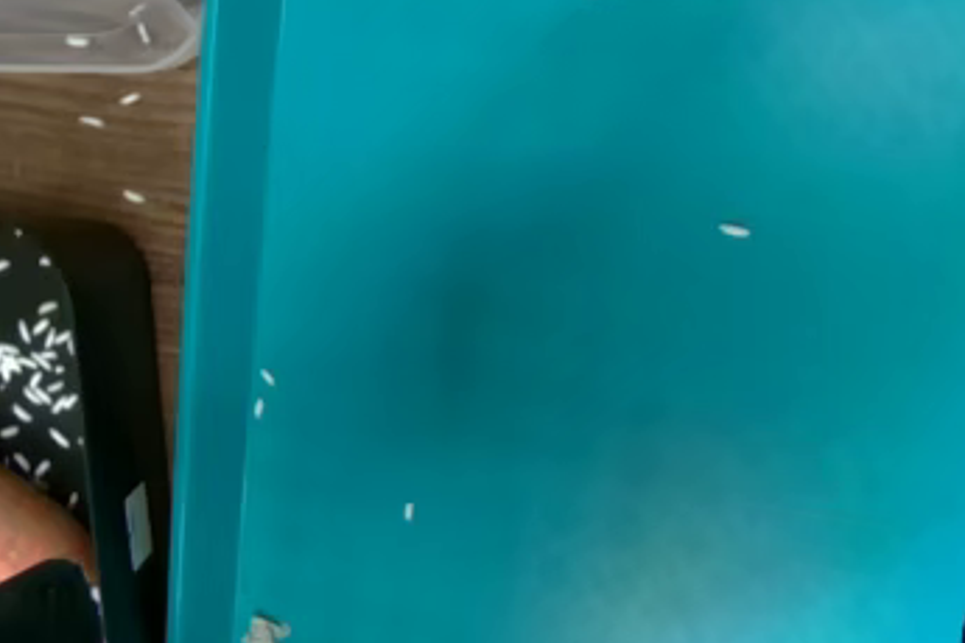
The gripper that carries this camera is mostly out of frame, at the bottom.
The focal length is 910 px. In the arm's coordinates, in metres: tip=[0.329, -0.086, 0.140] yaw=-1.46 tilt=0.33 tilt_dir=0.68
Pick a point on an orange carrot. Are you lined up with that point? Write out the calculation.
Orange carrot: pixel (1, 526)
Where the gripper would land: (630, 326)
Offset right in the image ≈ -0.178 m
Offset up in the image ≈ -0.065 m
Image right, in the arm's axes = (cos(yaw), sin(yaw)) = (cos(-1.46), sin(-1.46)) = (0.111, -0.994)
Image up, in the arm's axes = (-sin(yaw), cos(yaw)) = (0.994, 0.111)
Move = offset right × image right + offset up × image up = -0.178 × (0.111, -0.994) + (-0.065) × (0.994, 0.111) = (-0.084, 0.170) m
Target = tip + move = (0.329, -0.086) + (-0.084, 0.170) = (0.245, 0.084) m
Length of the move = √((-0.084)² + 0.170²) = 0.190 m
Lined up (within 0.02 m)? 0.190 ≥ 0.02, so no
